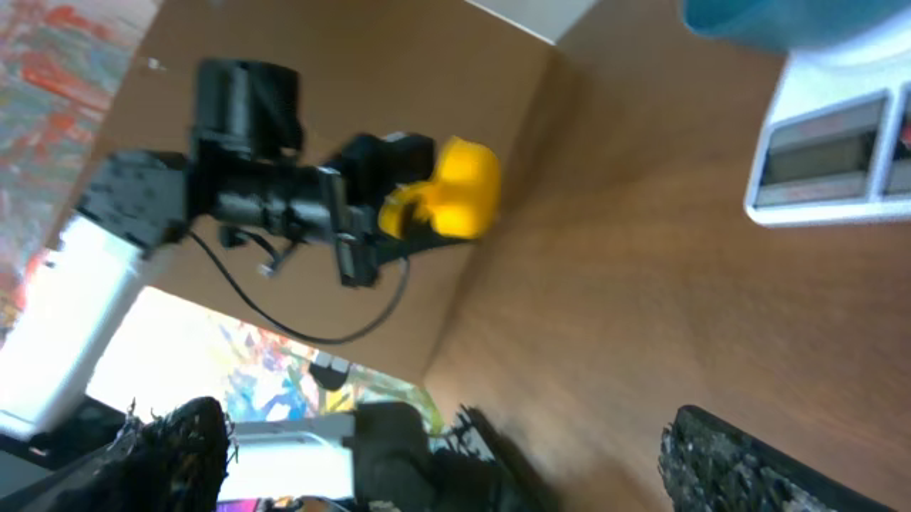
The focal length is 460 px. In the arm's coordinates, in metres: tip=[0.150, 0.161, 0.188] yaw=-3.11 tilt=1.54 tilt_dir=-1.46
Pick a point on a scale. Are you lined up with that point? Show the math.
Scale: at (830, 178)
Spot straight below the gripper: below the picture
Offset right in the picture ≈ 0.080 m
Offset up in the picture ≈ 0.170 m
Picture right, in the arm's axes = (cos(yaw), sin(yaw)) = (cos(-3.11), sin(-3.11)) = (-1.000, -0.032)
Picture up, in the arm's axes = (-sin(yaw), cos(yaw)) = (0.032, -1.000)
Move = offset right * picture right + offset up * picture up = 0.080 * (-1.000, -0.032) + 0.170 * (0.032, -1.000) = (-0.075, -0.173) m
Goal = tip + move = (0.150, 0.161) + (-0.075, -0.173) = (0.075, -0.012) m
Length of the move = sqrt((-0.075)^2 + (-0.173)^2) = 0.189 m
Lined up (within 0.02 m)? 0.189 >= 0.02, so no
